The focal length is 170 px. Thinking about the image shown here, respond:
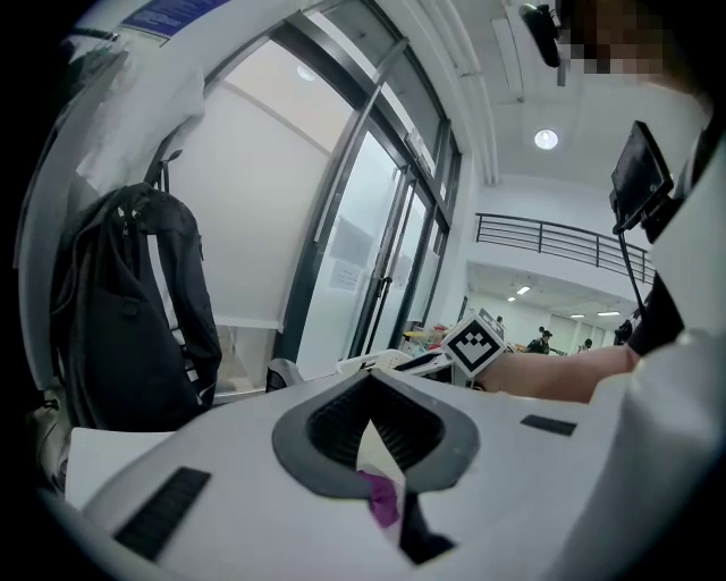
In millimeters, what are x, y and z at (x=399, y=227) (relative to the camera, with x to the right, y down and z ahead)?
(358, -626, 1720)

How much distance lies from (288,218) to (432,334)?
1.80 metres

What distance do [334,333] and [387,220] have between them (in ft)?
3.82

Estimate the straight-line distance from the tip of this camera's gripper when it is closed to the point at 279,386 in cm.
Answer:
16.6

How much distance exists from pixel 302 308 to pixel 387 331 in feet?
4.38

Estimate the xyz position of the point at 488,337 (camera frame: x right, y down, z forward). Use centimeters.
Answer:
(15.8, 6.5, 18.8)

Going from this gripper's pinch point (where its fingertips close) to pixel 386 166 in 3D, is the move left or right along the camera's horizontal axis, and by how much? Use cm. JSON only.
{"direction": "right", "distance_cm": 18.5}

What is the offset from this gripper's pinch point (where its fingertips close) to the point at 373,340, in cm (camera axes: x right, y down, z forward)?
(8.6, 57.4, 182.0)

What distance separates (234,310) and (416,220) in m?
2.10

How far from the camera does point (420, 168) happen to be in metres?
1.69

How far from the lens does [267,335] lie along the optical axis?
1009mm

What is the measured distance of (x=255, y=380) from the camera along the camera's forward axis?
1.00m

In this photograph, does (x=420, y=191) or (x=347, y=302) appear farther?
(x=420, y=191)

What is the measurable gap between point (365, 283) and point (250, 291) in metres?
0.97

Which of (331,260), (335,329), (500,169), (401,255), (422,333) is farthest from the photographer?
(500,169)

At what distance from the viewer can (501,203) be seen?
3350 mm

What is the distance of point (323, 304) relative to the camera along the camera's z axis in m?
1.27

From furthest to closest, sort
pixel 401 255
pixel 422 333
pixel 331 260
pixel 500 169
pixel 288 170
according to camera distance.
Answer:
pixel 500 169 > pixel 422 333 > pixel 401 255 > pixel 331 260 > pixel 288 170

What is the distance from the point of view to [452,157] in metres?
2.90

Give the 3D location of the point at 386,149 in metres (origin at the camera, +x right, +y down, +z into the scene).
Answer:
(0.190, -1.278, 1.325)

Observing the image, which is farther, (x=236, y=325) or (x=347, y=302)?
(x=347, y=302)

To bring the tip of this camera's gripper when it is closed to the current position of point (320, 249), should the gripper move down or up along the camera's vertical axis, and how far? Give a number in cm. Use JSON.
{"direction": "up", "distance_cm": 30.2}

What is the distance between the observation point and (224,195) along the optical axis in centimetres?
63.8

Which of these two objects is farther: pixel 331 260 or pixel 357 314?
pixel 357 314

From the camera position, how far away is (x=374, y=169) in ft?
4.31

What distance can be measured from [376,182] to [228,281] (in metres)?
1.35

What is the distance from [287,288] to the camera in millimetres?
1038
